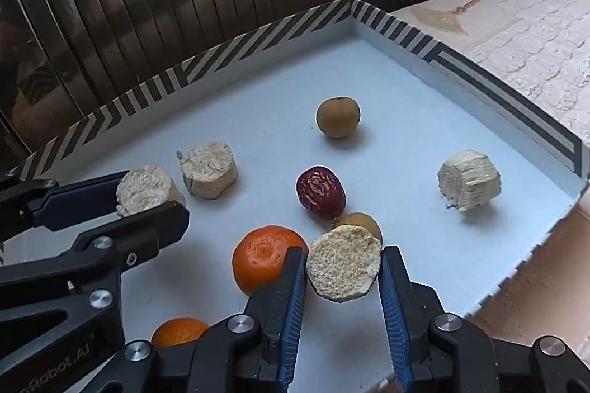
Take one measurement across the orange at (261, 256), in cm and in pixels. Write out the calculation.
Real span ≈ 3.1 cm
Endpoints: (236, 282), (289, 229)
Span in the image = sqrt((289 - 236)^2 + (282 - 229)^2) = 75 px
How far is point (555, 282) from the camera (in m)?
0.138
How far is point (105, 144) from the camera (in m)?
0.209
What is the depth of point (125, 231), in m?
0.108
